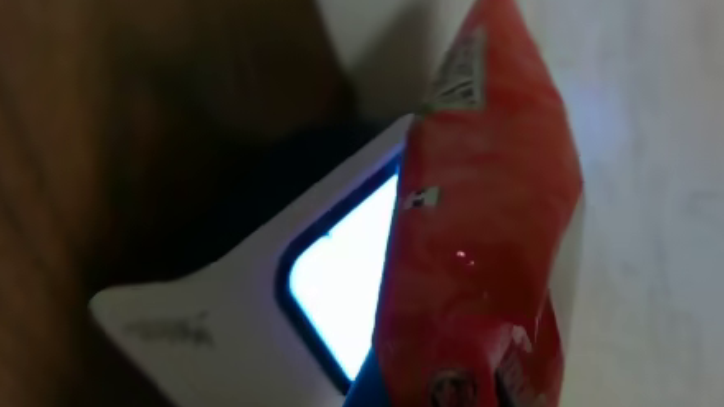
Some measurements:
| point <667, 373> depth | 27 cm. |
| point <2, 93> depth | 17 cm. |
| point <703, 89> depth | 18 cm. |
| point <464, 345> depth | 7 cm. |
